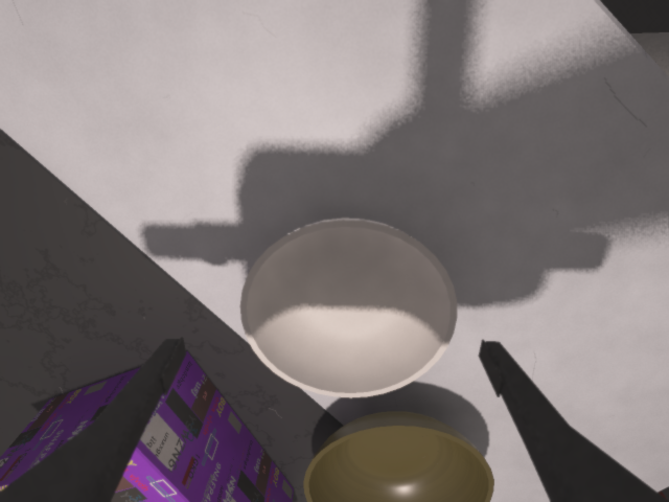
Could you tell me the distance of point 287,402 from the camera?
0.241 metres

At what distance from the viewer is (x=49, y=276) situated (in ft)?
0.680

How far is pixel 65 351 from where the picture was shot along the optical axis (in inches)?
9.07

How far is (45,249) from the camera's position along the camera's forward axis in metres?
0.200

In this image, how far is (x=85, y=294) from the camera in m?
0.211

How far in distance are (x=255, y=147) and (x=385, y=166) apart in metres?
0.057

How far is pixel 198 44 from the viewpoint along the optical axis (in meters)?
0.157

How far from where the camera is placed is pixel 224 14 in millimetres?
152

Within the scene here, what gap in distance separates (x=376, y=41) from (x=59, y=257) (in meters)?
0.181

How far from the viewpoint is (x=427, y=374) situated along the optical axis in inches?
9.04

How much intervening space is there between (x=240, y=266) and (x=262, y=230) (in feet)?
0.077

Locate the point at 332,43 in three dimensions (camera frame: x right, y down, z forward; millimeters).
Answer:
(-1, -79, 155)

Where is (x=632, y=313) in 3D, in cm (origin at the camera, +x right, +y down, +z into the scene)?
(15.1, 3.1, 20.5)

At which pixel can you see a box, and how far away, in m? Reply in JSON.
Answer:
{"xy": [170, 449], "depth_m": 0.189}

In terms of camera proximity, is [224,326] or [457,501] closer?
[224,326]

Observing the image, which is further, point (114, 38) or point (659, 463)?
point (659, 463)

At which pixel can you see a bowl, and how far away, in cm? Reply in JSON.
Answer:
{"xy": [348, 307], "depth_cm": 20.6}

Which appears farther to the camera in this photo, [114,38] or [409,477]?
[409,477]

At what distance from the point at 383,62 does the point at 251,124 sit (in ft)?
0.193
